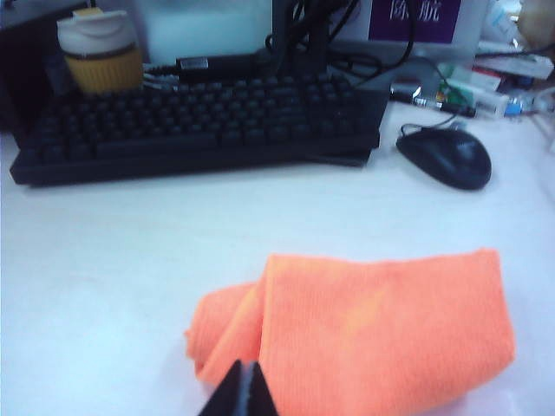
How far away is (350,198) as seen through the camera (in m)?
0.371

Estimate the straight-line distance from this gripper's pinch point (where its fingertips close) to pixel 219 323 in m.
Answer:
0.125

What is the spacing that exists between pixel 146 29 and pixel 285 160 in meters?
0.364

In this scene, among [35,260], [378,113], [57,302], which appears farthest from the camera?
[378,113]

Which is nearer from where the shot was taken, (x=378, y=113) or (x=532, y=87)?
(x=378, y=113)

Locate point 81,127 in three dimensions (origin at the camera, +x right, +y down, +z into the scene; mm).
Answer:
(-210, -84, 410)

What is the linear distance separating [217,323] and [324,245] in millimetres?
128

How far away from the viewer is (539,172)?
1.323 ft

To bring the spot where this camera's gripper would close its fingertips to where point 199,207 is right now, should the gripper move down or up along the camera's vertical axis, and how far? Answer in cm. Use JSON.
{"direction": "up", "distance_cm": 3.9}

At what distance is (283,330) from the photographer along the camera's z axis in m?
0.207

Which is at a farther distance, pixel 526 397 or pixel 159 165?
pixel 159 165

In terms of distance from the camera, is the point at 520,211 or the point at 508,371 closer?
the point at 508,371

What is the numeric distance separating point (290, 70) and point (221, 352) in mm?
399

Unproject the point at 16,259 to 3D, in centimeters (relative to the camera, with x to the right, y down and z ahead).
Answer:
(-21.0, 4.0, 31.0)

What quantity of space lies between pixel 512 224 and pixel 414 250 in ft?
0.316

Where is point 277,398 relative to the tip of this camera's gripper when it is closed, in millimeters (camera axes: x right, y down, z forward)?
(5, 53, 95)

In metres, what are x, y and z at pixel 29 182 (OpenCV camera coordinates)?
(-0.244, -0.026, 0.379)

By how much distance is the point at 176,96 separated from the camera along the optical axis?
452 millimetres

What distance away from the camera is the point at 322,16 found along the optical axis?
476mm

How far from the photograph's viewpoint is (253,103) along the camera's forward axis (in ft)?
1.429

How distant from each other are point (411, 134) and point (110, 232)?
316 millimetres

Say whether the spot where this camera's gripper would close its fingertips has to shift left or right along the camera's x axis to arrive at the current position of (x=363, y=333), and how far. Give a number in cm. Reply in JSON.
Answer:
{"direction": "right", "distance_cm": 5.1}

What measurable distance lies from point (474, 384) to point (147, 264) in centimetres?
23.1

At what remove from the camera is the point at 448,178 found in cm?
38.0

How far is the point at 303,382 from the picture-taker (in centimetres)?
19.5

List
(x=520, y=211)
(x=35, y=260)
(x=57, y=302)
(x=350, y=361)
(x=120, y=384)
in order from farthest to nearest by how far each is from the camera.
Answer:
(x=520, y=211)
(x=35, y=260)
(x=57, y=302)
(x=120, y=384)
(x=350, y=361)

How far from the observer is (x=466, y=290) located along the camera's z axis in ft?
0.674
